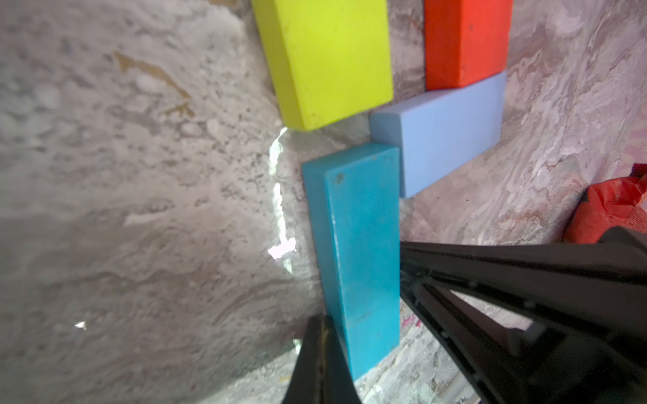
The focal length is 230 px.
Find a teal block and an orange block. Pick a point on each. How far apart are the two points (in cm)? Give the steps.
Teal block: pixel (351, 180), depth ≈ 6.6 cm
Orange block: pixel (466, 26), depth ≈ 7.2 cm
Difference across the image ≈ 6.0 cm
Depth difference = 7.2 − 6.6 = 0.6 cm
Total distance = √(difference across the image² + depth difference²) = √(6.0² + 0.6²) = 6.0 cm
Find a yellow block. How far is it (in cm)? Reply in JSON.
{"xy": [324, 39], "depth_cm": 5.1}
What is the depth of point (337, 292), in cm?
7.8
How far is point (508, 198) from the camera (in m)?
0.161
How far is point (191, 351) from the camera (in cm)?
7.2
